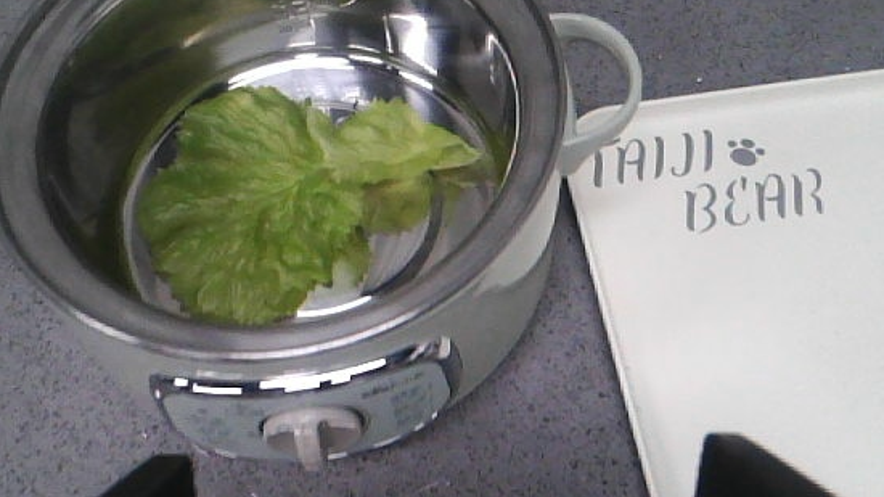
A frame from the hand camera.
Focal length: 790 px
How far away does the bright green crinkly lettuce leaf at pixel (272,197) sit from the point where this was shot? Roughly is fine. 38 cm
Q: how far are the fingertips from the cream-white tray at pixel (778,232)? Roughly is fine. 38 cm
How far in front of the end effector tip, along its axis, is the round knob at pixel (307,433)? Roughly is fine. 16 cm
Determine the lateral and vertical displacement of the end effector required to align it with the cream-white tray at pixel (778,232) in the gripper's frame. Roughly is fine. Right: 19 cm, then down: 6 cm
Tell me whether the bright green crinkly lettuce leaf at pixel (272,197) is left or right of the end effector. Left
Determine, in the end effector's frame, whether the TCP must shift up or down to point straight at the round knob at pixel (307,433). Down
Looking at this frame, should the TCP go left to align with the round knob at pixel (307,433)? Yes
